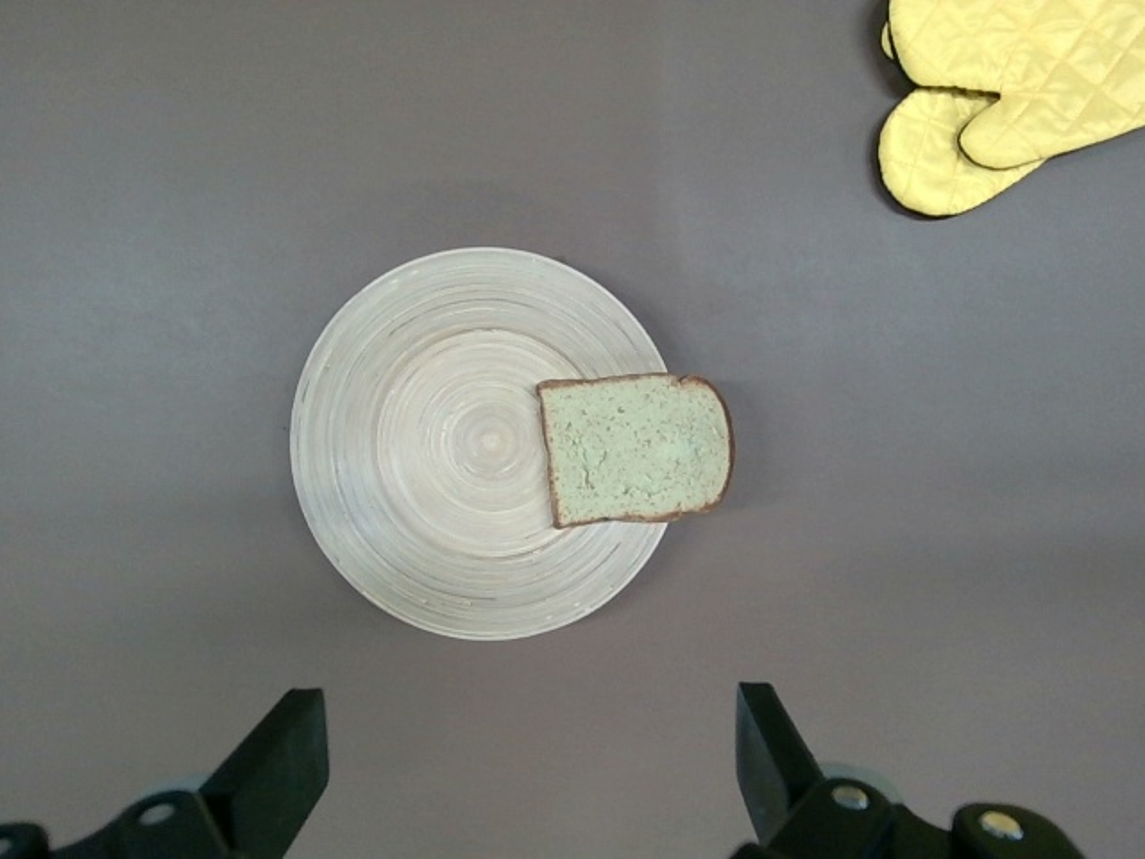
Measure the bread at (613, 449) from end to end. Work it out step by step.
Physical size ~ 14.0 cm
Edge pixels: (548, 454), (732, 442)
Size in the image = sqrt((732 - 548)**2 + (454 - 442)**2) = 184 px
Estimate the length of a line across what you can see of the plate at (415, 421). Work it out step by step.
Physical size ~ 30.0 cm
Edge pixels: (478, 249), (478, 637)
Size in the image = 637 - 249 = 388 px
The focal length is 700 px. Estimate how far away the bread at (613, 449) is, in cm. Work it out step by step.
Distance = focal length * physical size / size in the image = 700 * 14.0 / 184 = 53.3 cm
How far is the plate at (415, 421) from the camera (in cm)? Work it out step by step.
Distance = focal length * physical size / size in the image = 700 * 30.0 / 388 = 54.1 cm
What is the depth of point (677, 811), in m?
0.595
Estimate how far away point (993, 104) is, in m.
0.517
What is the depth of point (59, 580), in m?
0.579
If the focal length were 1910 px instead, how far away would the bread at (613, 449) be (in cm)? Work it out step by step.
Distance = focal length * physical size / size in the image = 1910 * 14.0 / 184 = 145.3 cm
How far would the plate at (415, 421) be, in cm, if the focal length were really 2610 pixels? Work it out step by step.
Distance = focal length * physical size / size in the image = 2610 * 30.0 / 388 = 201.8 cm
